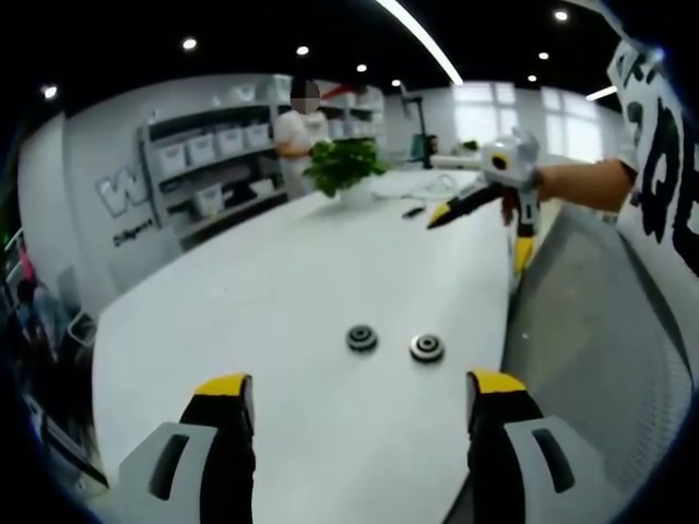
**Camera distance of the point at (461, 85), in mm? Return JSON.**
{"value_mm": 3372}

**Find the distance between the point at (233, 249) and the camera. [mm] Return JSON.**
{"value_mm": 780}

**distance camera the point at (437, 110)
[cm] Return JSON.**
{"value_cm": 386.8}

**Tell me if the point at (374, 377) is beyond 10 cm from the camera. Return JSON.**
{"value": true}

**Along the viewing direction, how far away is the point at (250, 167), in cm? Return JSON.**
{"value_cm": 251.0}

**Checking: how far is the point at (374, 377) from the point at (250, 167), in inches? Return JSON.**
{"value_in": 116.8}

